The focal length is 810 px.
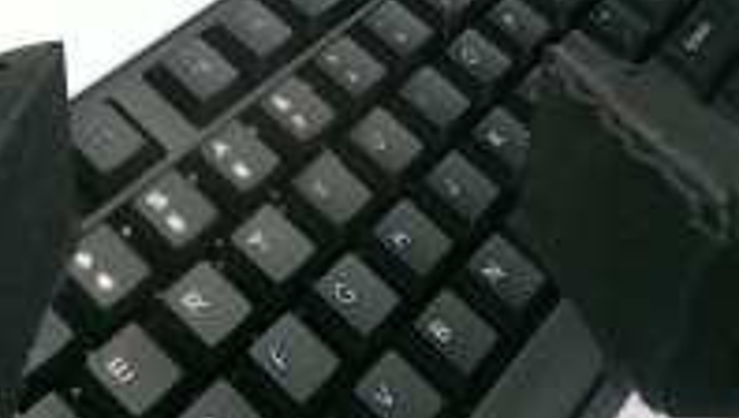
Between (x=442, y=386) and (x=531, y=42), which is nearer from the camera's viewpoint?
(x=442, y=386)

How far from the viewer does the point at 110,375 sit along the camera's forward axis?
14.1cm

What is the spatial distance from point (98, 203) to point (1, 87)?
2.74 inches

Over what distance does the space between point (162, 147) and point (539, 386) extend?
9.1 cm

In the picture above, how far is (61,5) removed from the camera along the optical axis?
20.3 centimetres

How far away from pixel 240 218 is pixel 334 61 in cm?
4.7

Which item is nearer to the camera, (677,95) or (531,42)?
(677,95)

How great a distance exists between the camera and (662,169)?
89mm

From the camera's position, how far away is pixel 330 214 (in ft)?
0.557

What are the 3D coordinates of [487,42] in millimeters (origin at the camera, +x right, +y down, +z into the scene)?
(28, -41, 206)

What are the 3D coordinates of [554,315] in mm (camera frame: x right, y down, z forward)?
(38, 22, 178)

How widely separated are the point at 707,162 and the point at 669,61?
148 mm

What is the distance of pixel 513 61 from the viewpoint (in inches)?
8.13

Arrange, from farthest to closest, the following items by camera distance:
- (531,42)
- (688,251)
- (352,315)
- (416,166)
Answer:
(531,42) → (416,166) → (352,315) → (688,251)

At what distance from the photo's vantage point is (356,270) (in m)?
0.166

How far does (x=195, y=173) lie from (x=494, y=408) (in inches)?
2.99

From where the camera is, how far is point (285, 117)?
7.01 inches

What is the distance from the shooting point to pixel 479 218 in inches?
7.14

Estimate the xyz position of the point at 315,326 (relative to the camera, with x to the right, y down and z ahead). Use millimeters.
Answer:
(-11, 23, 160)

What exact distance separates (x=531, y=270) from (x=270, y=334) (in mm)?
60

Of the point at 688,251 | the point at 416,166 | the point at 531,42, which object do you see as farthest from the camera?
the point at 531,42

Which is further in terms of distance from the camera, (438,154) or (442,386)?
(438,154)

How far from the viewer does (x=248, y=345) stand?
6.16 inches
